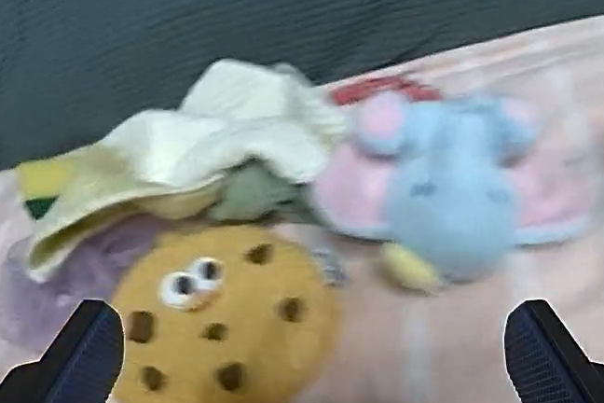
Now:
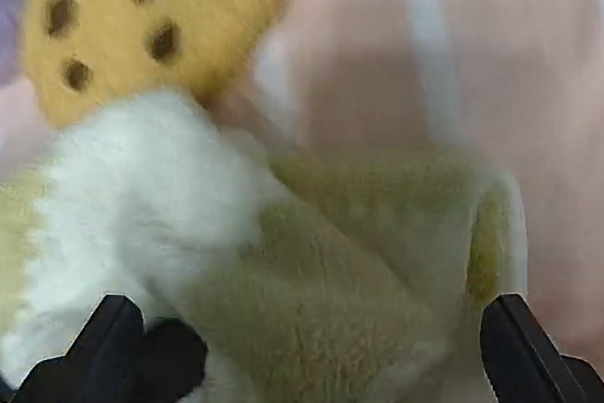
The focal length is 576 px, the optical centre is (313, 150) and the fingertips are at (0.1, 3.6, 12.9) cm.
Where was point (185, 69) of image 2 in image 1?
[246, 400]
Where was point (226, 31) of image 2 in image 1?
[281, 381]
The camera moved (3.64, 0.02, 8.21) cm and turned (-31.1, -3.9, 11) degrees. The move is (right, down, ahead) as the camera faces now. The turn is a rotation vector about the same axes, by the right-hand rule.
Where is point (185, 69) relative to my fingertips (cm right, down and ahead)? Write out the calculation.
Same point in image 1: (246, 400)
Lens distortion: noticeable, but triangulation still works here
With the camera's turn undone = (246, 400) rotated by (31.1, 3.9, -11) degrees = (306, 78)
Disparity in x = 306 − 185 = 121 px
Pixels from centre = 306 − 313 = -7 px
Depth = (focal length × move right − pixels from centre × move ahead) ÷ disparity = (576 × 3.64 − (-7) × 8.21) ÷ 121 = (2096.64 − (-57.47)) ÷ 121 = 2154.11 ÷ 121 = 17.8 cm
Right of the camera = (x − centre x) × depth ÷ focal length = (185 − 313) × 17.8 ÷ 576 = -4.0 cm
Down from the camera = (y − centre y) × depth ÷ focal length = (69 − 150) × 17.8 ÷ 576 = -2.5 cm
From the fingertips = (right, down, depth) − fingertips = (-4.0, -2.5, 17.8) − (0.1, 3.6, 12.9) = (-4.1, -6.1, 4.9) cm
Would the fingertips close on that exact spot? no
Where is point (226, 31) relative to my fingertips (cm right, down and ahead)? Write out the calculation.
Same point in image 1: (281, 381)
Lens distortion: noticeable, but triangulation still works here
With the camera's turn undone = (281, 381) rotated by (31.1, 3.9, -11) degrees = (334, 56)
Disparity in x = 334 − 226 = 108 px
Pixels from centre = 334 − 313 = 21 px
Depth = (focal length × move right − pixels from centre × move ahead) ÷ disparity = (576 × 3.64 − 21 × 8.21) ÷ 108 = (2096.64 − 172.41) ÷ 108 = 1924.23 ÷ 108 = 17.8 cm
Right of the camera = (x − centre x) × depth ÷ focal length = (226 − 313) × 17.8 ÷ 576 = -2.7 cm
Down from the camera = (y − centre y) × depth ÷ focal length = (31 − 150) × 17.8 ÷ 576 = -3.7 cm
From the fingertips = (right, down, depth) − fingertips = (-2.7, -3.7, 17.8) − (0.1, 3.6, 12.9) = (-2.8, -7.3, 4.9) cm
Would the fingertips close on that exact spot? no
